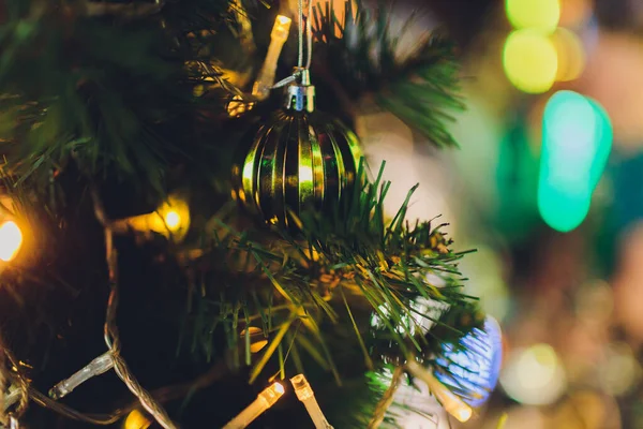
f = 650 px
the string light at (266, 69) longest visible dimension	1.5 inches
the ornament metal cap longest visible dimension	0.5 inches
the gold and green bauble measured width	1.5 inches
measured depth of the gold and green bauble	8.0 inches
width of the ornament metal cap	0.4 inches
